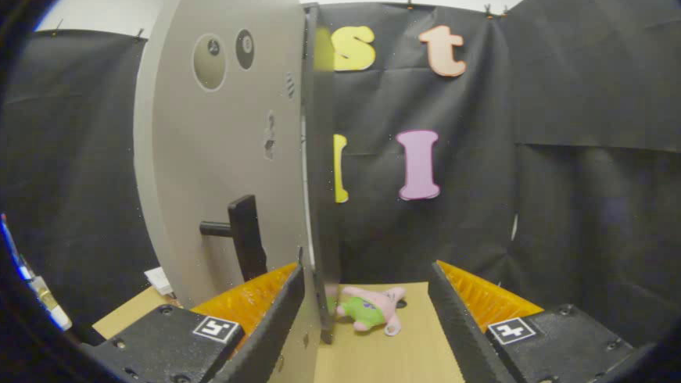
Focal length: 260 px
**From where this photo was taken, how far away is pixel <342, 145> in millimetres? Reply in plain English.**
Roughly 1003 mm from the viewpoint.

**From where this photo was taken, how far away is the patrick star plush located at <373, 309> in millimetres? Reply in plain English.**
Roughly 713 mm from the viewpoint.

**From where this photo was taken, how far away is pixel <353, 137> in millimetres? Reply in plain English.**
Roughly 991 mm from the viewpoint.

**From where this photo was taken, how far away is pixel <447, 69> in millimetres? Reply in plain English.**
Roughly 878 mm from the viewpoint.

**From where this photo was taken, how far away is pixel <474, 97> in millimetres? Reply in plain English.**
Roughly 889 mm from the viewpoint.

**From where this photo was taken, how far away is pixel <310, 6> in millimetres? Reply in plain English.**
Roughly 393 mm from the viewpoint.

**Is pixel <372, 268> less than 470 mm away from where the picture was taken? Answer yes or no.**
no

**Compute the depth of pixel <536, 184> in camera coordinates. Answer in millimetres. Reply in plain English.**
Roughly 814 mm from the viewpoint.

